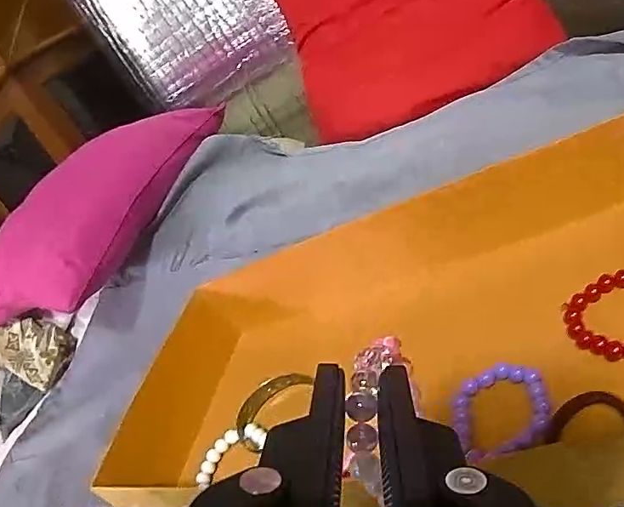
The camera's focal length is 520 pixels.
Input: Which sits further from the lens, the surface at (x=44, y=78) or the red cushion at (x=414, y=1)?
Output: I'd go with the surface at (x=44, y=78).
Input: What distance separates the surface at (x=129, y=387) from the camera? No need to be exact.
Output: It's about 0.51 m away.
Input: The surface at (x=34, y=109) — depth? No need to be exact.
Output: Estimated at 0.90 m.
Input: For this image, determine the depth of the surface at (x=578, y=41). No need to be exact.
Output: 0.50 m, roughly.
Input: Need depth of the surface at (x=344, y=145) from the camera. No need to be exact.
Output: About 0.69 m.
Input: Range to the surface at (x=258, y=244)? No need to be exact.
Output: 0.58 m or so.
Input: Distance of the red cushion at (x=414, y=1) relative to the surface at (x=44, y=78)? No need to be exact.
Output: About 0.74 m.
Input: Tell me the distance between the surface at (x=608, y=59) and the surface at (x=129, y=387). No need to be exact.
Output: Estimated: 0.60 m.
